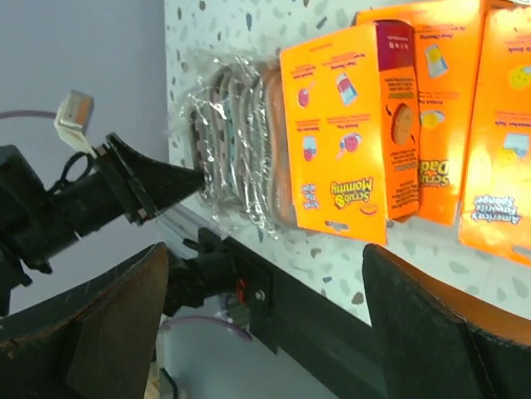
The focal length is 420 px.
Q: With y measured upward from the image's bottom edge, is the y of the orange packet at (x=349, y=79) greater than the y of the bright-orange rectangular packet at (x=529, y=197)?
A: Yes
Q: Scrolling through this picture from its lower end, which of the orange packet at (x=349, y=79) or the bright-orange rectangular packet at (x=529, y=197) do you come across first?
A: The bright-orange rectangular packet
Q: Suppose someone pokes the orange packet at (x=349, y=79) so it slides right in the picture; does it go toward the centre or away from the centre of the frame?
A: Away from the centre
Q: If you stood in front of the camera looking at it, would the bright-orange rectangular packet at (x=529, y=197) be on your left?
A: Yes
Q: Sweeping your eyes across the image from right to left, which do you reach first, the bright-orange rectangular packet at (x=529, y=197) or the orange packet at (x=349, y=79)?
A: The bright-orange rectangular packet
